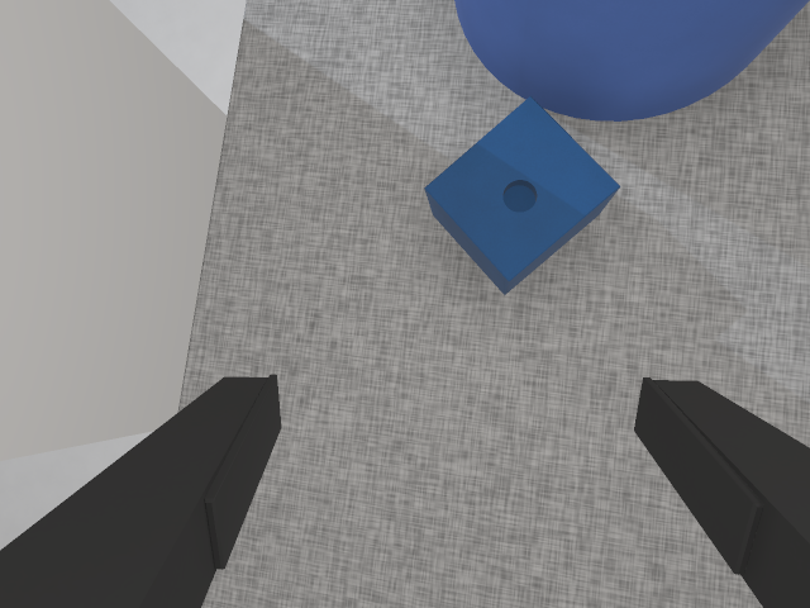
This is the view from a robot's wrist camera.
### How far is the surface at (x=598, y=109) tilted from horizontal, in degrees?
88°

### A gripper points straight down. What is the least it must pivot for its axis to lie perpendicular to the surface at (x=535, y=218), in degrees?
0°

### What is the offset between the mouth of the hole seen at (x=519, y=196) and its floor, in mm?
7 mm

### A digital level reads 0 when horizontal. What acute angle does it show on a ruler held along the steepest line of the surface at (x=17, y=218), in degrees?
90°

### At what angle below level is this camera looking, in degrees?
79°

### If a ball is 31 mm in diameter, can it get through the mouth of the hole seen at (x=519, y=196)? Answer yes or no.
no

